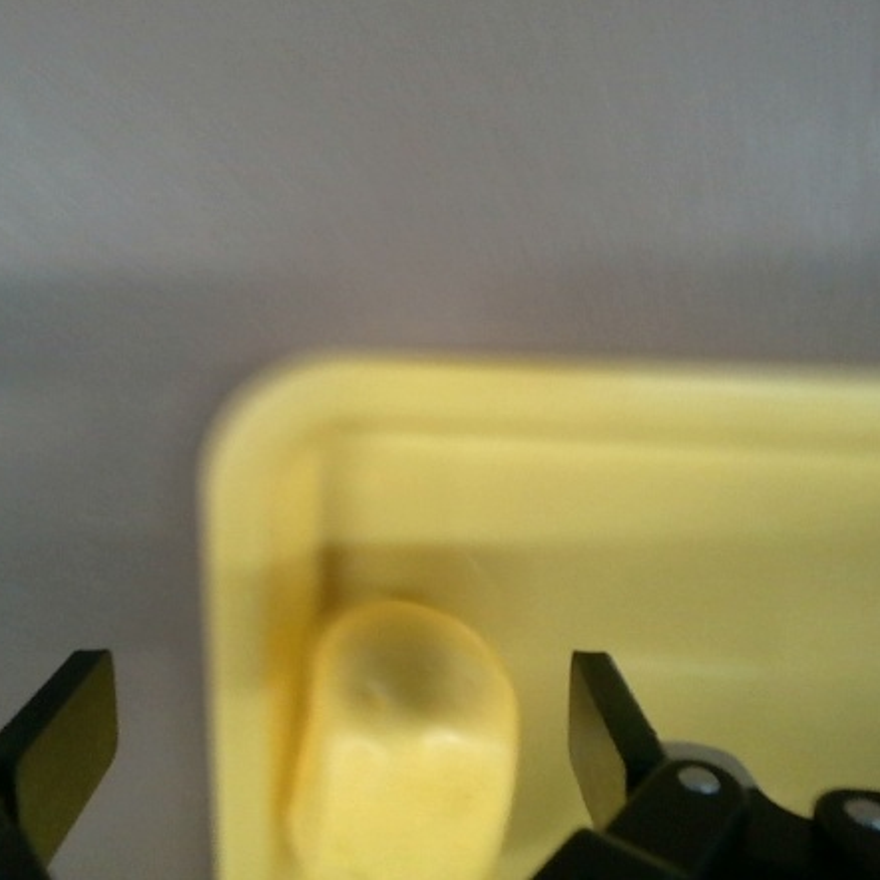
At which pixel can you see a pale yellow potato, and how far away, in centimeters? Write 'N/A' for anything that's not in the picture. (401, 739), 20 centimetres
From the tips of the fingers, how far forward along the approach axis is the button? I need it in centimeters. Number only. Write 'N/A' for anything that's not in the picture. N/A
